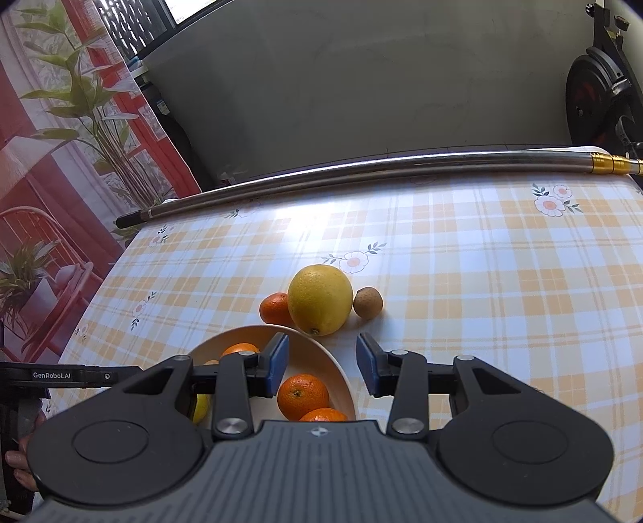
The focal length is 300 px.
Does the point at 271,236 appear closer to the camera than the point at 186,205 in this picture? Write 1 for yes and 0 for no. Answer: 1
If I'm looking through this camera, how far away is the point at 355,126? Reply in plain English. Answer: I'd estimate 51.4 in.
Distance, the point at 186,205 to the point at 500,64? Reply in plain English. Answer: ~50.1 in
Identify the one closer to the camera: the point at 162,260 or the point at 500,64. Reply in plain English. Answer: The nearer one is the point at 162,260.
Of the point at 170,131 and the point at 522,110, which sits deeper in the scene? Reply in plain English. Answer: The point at 170,131 is further.
